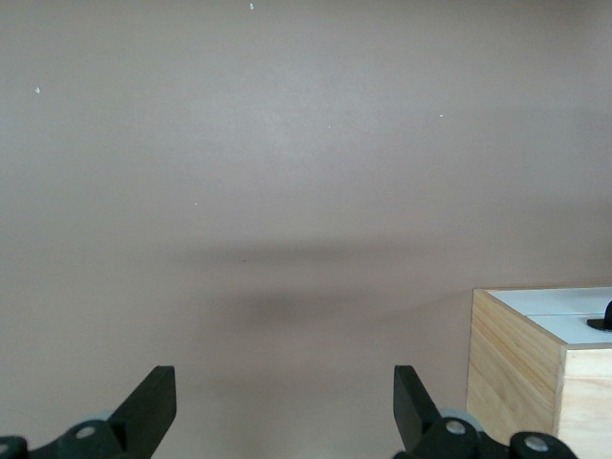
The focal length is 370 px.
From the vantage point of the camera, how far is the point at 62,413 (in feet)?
1.968

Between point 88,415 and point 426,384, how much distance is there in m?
0.557

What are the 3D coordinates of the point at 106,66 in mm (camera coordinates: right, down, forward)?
(-281, -232, 509)

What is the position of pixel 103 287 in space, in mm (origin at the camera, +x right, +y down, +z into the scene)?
(-315, 82, 565)

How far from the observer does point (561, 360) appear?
393 millimetres

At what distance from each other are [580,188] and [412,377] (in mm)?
584

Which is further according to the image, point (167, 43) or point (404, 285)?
point (404, 285)

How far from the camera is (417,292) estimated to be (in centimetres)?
58.4

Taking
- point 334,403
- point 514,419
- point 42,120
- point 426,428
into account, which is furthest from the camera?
point 334,403

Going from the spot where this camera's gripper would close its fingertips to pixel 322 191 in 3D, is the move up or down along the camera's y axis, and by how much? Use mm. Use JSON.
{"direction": "up", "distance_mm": 124}

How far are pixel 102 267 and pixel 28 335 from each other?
0.167 m

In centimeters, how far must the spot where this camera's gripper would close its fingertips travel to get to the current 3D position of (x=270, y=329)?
43.4

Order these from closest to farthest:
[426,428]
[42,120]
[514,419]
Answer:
1. [426,428]
2. [514,419]
3. [42,120]

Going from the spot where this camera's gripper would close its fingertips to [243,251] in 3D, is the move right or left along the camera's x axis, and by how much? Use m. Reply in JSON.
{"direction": "left", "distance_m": 0.089}

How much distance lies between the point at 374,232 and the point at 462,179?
0.154m

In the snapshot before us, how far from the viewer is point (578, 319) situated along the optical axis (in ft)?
1.497

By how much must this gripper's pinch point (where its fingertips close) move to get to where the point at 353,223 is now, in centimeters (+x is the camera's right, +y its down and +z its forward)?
(7.7, -7.8, 39.6)

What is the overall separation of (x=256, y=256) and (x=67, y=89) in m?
0.354

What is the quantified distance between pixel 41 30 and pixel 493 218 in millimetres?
697

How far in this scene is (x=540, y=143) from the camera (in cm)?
55.0

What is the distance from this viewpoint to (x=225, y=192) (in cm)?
54.6

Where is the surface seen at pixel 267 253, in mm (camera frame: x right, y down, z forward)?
(-63, 31, 564)

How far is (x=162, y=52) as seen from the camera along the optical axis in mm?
509

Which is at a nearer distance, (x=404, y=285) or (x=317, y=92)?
(x=317, y=92)

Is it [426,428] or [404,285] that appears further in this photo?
[404,285]

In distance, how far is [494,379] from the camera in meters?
0.530

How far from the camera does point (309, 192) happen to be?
551 millimetres
